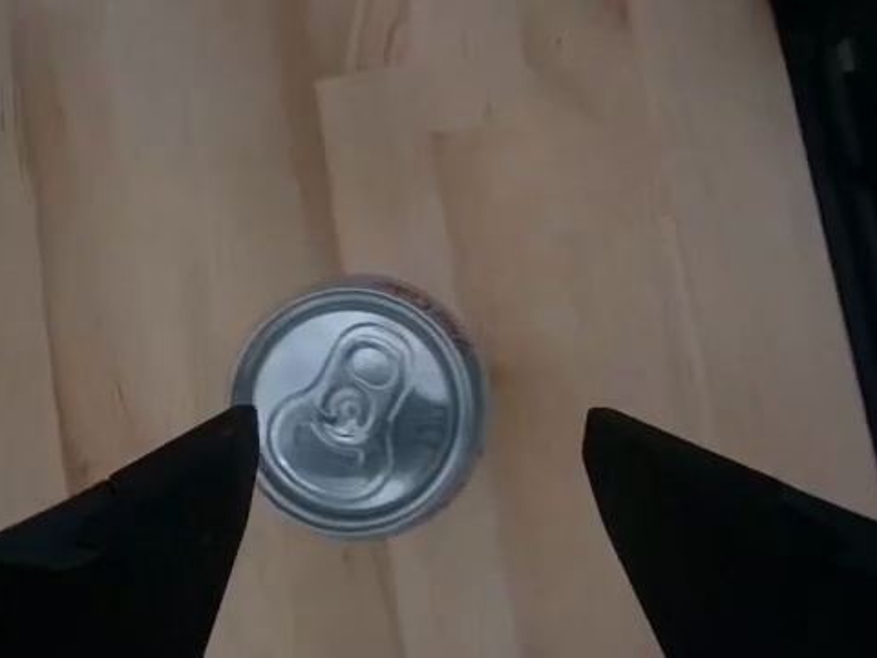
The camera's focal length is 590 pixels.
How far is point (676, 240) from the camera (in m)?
0.242
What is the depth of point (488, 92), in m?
0.253
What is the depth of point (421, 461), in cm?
12.5
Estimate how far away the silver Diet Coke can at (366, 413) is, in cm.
12.9
